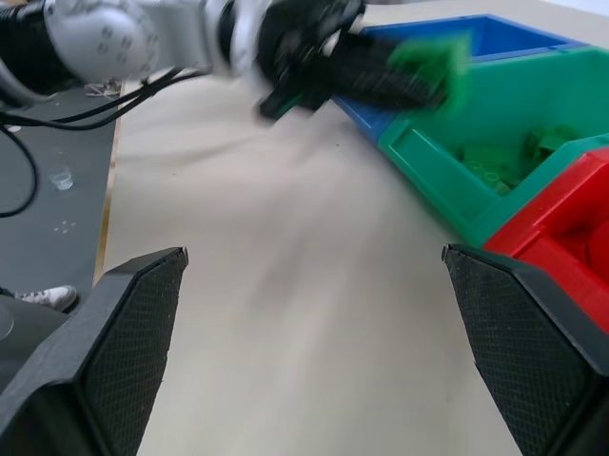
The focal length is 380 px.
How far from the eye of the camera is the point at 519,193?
0.20 meters

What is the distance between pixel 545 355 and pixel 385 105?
0.16 meters

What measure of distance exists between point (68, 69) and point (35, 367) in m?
0.25

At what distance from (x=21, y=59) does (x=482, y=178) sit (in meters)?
0.32

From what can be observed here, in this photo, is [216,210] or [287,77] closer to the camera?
[287,77]

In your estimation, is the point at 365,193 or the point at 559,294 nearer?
the point at 559,294

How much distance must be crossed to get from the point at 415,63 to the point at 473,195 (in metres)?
0.09

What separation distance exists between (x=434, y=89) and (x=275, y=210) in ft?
0.47

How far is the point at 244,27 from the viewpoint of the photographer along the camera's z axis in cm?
21.1

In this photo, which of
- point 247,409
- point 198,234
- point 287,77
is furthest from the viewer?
point 198,234

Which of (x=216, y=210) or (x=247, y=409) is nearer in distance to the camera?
(x=247, y=409)

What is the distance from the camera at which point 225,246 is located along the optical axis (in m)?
0.26

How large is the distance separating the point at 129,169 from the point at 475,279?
0.32 m

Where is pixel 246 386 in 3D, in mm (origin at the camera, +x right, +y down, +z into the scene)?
(-25, 79, 185)

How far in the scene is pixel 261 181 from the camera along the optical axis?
0.32m

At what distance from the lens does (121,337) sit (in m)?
0.06

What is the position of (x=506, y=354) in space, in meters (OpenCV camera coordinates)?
(0.041, 0.026, 0.074)

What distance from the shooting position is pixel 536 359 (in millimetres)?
66

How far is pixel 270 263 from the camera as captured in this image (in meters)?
0.24

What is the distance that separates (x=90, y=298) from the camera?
68mm

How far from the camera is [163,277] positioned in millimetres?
84

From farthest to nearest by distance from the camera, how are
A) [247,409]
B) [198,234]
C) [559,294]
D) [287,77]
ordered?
[198,234] > [287,77] > [247,409] > [559,294]

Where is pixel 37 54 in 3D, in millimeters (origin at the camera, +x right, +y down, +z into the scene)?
(-165, -108, 235)
